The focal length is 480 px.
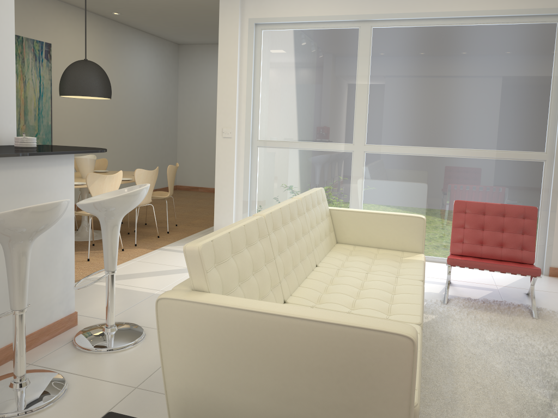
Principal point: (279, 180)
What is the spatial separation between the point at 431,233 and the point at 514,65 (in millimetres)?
1967

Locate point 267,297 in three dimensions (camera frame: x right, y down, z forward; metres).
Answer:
(-0.06, 0.59, 2.44)

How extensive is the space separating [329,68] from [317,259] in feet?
9.24

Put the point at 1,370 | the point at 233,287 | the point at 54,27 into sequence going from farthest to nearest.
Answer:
1. the point at 54,27
2. the point at 1,370
3. the point at 233,287

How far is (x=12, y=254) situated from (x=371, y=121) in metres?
4.05

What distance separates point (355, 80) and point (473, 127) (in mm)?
1381

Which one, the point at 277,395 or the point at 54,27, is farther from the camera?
the point at 54,27

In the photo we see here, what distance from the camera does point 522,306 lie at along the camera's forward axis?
4018mm

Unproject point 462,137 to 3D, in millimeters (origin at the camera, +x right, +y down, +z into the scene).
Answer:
(1975, -459, 5196)

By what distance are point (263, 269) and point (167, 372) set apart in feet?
2.47

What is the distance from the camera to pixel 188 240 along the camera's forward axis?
19.5 ft

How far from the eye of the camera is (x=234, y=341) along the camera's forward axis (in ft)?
5.80

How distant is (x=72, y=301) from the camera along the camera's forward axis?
328 centimetres

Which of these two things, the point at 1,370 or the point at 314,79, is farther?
the point at 314,79

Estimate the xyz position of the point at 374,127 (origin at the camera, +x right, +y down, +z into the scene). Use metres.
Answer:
(1.08, -0.61, 5.46)

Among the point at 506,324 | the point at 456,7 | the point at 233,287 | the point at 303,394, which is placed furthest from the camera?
the point at 456,7

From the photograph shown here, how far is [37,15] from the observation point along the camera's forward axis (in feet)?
22.2

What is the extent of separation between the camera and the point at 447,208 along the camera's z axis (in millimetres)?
5302

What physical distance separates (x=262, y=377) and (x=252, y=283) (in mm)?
598

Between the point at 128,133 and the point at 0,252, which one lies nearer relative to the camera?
the point at 0,252

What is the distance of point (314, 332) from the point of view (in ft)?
5.49

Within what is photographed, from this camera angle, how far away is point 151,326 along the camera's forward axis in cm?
335

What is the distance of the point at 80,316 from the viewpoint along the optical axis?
11.4ft
